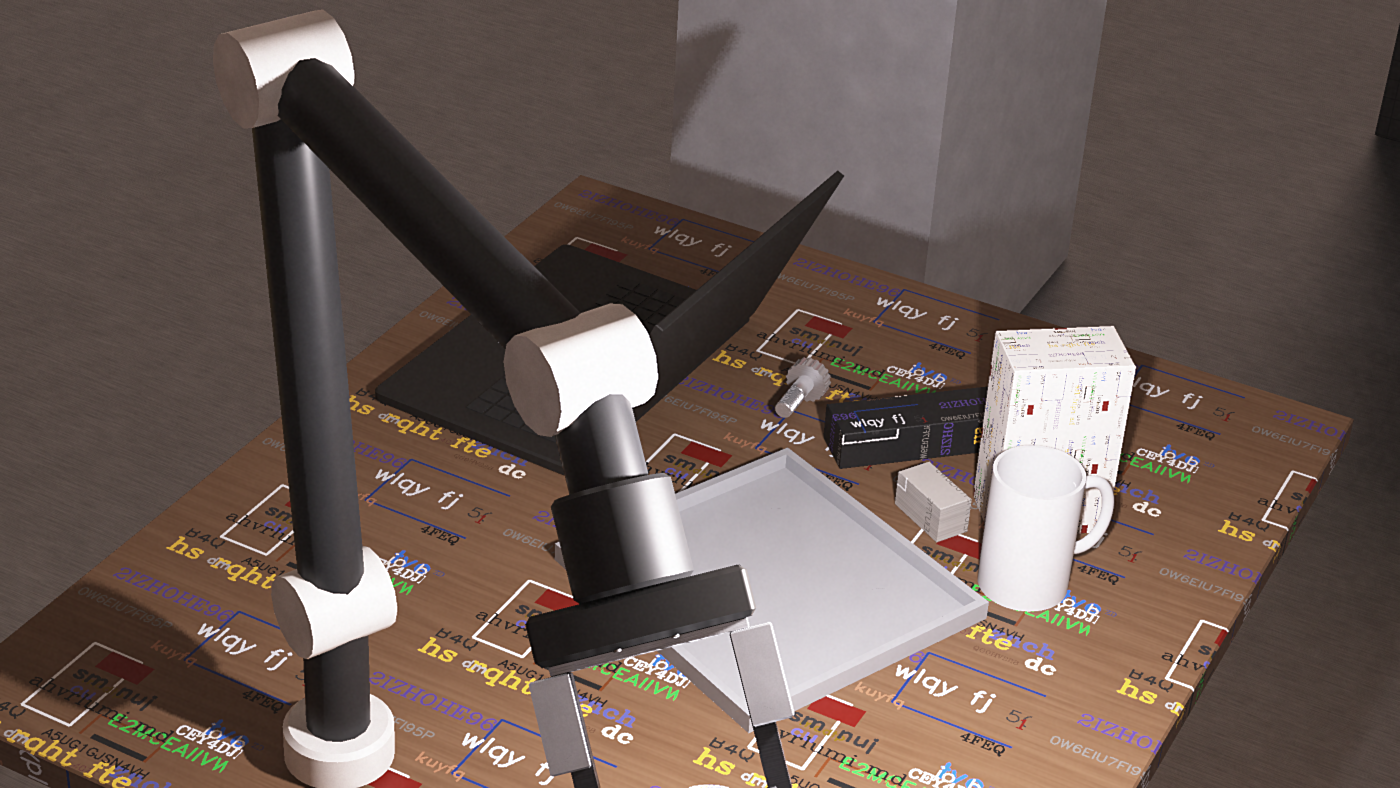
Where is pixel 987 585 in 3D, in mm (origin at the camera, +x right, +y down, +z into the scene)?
(232, 154, 2068)

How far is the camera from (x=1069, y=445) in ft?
6.870

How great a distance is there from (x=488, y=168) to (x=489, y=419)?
72.03 inches

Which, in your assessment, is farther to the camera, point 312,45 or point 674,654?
point 674,654

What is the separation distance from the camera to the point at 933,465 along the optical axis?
216.0 centimetres

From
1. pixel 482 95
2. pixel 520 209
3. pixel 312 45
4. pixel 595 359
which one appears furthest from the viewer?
pixel 482 95

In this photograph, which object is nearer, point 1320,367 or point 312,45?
point 312,45

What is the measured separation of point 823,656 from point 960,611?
11.9 centimetres

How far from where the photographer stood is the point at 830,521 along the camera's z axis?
2.141 metres

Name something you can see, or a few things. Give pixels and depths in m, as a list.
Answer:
- box (933, 501): 2.117 m
- mug (1036, 526): 2.012 m

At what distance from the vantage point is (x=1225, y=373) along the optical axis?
11.906 feet

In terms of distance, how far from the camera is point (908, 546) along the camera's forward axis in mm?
2095

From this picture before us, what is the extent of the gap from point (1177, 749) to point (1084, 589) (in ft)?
3.089

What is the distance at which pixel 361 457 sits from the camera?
2.187 metres

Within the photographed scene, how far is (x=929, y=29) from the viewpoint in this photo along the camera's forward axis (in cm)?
309.6

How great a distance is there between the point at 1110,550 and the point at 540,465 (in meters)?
0.485

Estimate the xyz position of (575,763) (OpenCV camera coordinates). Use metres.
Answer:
(-0.070, 0.209, 1.452)

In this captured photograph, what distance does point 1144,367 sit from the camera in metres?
2.367
